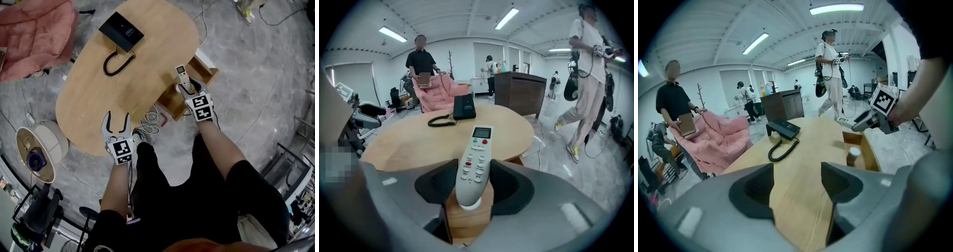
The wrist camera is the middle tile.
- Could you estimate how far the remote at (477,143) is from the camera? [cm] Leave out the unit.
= 10.7
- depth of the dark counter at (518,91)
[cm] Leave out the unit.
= 84.4
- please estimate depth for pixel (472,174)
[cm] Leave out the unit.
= 7.9
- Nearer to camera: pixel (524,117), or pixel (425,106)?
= pixel (425,106)
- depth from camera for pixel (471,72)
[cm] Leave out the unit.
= 286.3
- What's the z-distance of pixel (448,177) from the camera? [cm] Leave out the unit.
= 6.7
